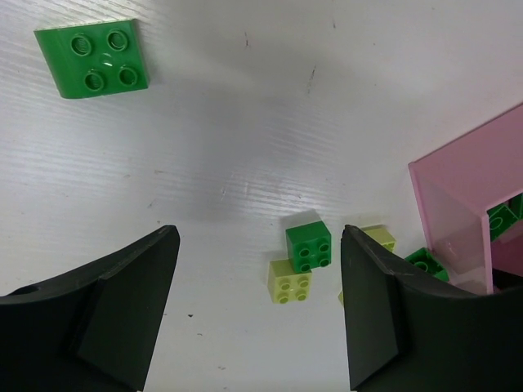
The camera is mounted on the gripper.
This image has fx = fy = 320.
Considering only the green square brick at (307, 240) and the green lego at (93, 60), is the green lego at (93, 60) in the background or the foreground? the foreground
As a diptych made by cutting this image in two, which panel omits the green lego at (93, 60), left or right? right
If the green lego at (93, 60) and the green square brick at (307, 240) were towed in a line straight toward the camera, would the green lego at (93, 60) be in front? yes
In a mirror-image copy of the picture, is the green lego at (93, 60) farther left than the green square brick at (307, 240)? no
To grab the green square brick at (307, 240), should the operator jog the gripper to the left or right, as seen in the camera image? right
